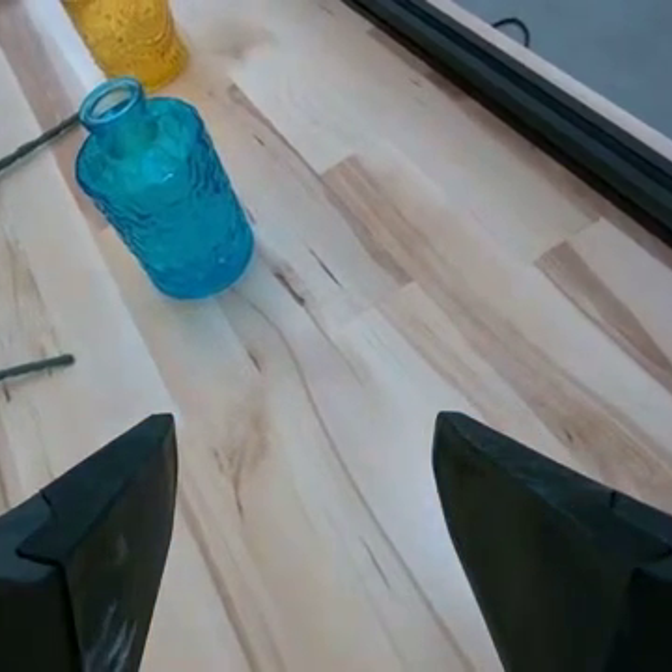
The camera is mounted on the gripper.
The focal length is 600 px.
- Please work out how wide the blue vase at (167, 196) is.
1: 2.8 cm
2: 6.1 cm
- 2
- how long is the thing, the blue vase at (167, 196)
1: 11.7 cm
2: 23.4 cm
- 1
